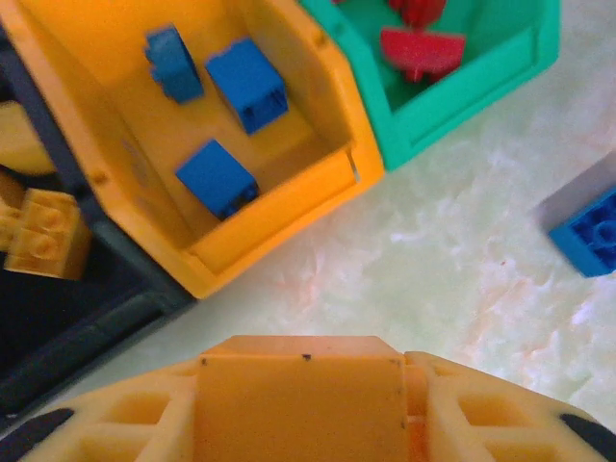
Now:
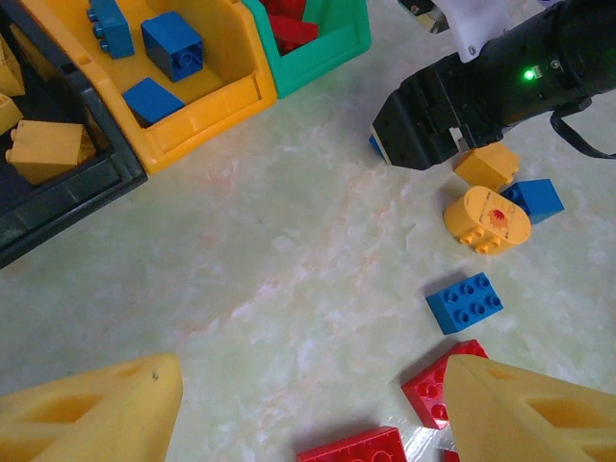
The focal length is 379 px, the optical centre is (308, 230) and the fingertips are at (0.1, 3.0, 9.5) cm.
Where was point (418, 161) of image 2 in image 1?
out of view
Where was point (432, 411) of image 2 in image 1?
out of view
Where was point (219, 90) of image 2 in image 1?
[296, 179]
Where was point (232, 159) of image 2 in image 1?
[316, 252]
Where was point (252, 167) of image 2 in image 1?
[343, 266]
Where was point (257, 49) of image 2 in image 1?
[355, 111]
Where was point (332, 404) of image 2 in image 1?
out of view
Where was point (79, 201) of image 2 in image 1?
[108, 342]
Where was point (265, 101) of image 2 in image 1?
[365, 183]
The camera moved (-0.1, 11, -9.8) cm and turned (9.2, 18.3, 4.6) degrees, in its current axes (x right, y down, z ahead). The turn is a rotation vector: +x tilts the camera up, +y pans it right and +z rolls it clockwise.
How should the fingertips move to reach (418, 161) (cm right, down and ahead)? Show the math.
Match in image 1: out of view, so can't triangulate
Depth ≈ 27.5 cm
Right of the camera = (x - centre x) * depth / focal length = (418 - 308) * 27.5 / 379 = 8.0 cm
Down from the camera = (y - centre y) * depth / focal length = (161 - 230) * 27.5 / 379 = -5.0 cm
From the fingertips = (right, down, depth) - fingertips = (8.0, -5.0, 27.5) - (0.1, 3.0, 9.5) = (7.9, -8.0, 18.0) cm
Between the fingers? no
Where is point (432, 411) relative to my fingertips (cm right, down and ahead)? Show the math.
Match in image 1: out of view, so can't triangulate
Depth ≈ 25.0 cm
Right of the camera = (x - centre x) * depth / focal length = (432 - 308) * 25.0 / 379 = 8.2 cm
Down from the camera = (y - centre y) * depth / focal length = (411 - 230) * 25.0 / 379 = 11.9 cm
From the fingertips = (right, down, depth) - fingertips = (8.2, 11.9, 25.0) - (0.1, 3.0, 9.5) = (8.1, 8.9, 15.5) cm
Between the fingers? no
